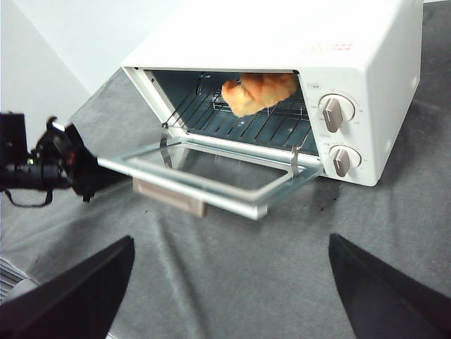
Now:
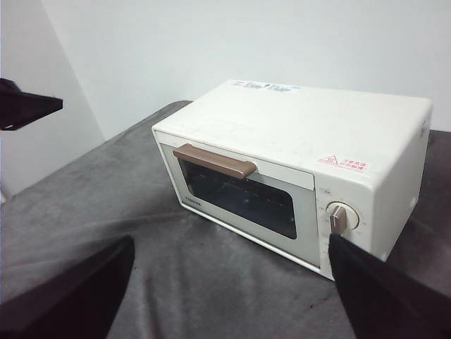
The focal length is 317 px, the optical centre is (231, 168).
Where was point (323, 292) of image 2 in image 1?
[332, 193]
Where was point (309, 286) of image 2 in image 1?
[317, 191]
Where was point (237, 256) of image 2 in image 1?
[242, 179]
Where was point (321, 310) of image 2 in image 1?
[332, 210]
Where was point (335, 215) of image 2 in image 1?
[328, 109]
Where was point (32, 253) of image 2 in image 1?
[47, 220]
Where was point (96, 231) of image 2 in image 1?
hidden
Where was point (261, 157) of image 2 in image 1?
[240, 67]
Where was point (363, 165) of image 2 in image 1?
[350, 45]
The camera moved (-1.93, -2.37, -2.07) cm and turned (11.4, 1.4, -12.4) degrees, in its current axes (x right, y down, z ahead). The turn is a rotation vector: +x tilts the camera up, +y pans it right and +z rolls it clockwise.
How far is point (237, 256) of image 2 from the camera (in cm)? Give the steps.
Match in image 1: (242, 179)
Lens distortion: small
Without the rotation = (242, 179) rotated by (-11.4, -1.4, 12.4) degrees = (225, 244)
Parallax in x = 225 − 237 = -12 px
Pixels from centre = 225 − 231 = -6 px
Depth = (focal length × move right − pixels from centre × move ahead) / parallax = (317 × (-1.93) − (-6) × (-2.07)) / (-12) = (-611.81 − 12.42) / (-12) = -624.23 / (-12) = 52.0 cm
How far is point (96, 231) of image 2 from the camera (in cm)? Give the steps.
Match in image 1: hidden, so can't triangulate
Depth by eye ≈ 64.4 cm
